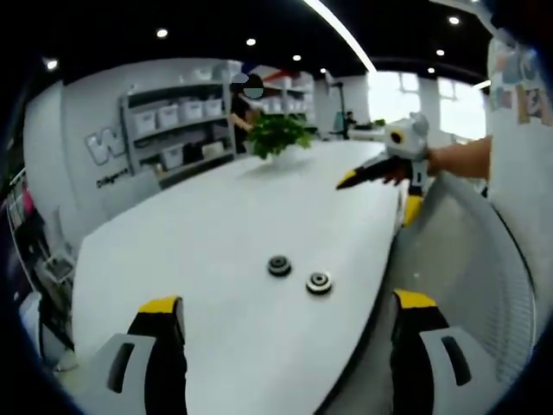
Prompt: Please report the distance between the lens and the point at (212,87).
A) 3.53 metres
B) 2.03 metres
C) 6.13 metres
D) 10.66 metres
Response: B) 2.03 metres

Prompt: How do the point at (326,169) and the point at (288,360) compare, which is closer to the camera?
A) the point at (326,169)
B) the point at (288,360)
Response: B) the point at (288,360)

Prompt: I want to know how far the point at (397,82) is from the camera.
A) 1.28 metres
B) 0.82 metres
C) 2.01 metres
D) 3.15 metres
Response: D) 3.15 metres

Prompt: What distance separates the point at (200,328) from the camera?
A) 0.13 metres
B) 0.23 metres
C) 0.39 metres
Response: B) 0.23 metres

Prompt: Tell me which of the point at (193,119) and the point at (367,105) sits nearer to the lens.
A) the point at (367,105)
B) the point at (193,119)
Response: B) the point at (193,119)

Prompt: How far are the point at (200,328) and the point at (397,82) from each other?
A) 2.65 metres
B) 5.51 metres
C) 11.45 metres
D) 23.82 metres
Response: B) 5.51 metres

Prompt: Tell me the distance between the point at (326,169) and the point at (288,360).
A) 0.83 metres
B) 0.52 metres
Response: A) 0.83 metres

